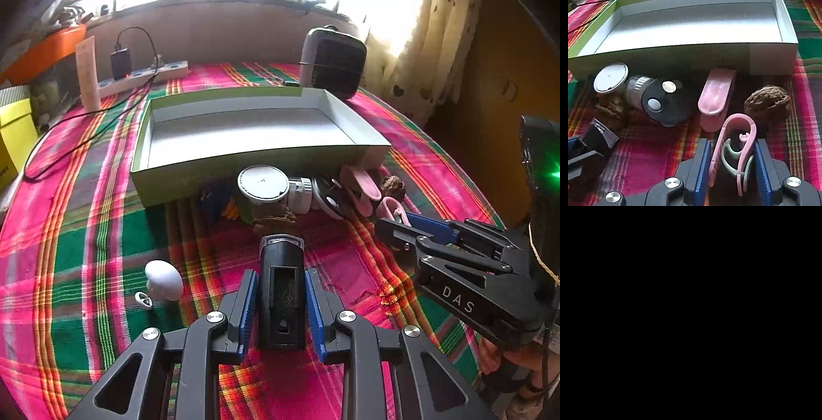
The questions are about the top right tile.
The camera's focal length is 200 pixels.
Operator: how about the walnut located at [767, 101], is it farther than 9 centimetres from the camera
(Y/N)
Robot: Y
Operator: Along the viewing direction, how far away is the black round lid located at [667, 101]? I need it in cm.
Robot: 14.4 centimetres
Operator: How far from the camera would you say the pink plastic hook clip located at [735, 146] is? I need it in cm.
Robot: 11.8 centimetres
